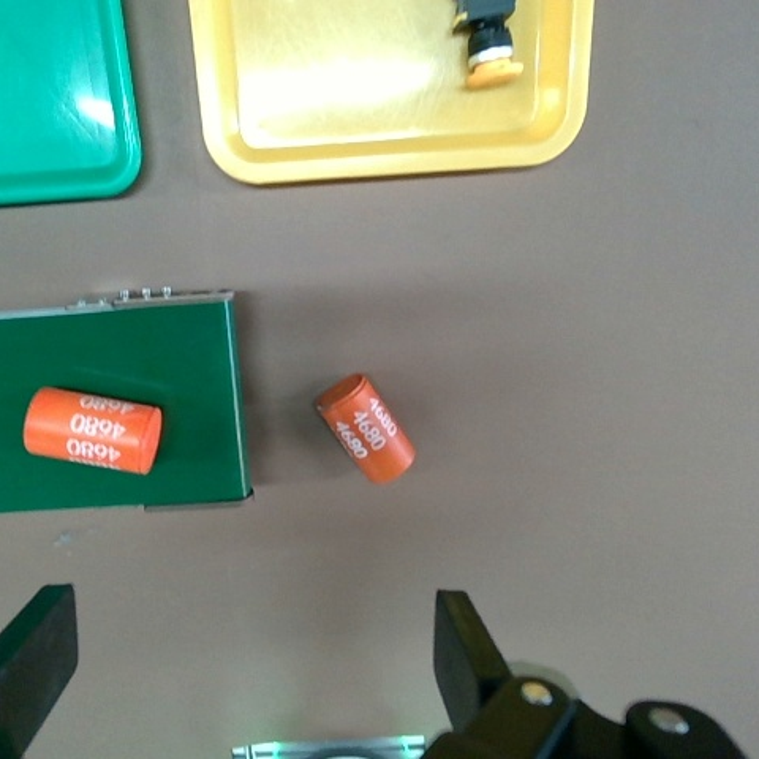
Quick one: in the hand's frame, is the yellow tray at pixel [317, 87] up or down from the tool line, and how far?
23.8 cm up
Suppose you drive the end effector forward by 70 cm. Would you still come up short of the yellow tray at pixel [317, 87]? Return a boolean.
false
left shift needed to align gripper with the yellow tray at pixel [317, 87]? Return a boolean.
false
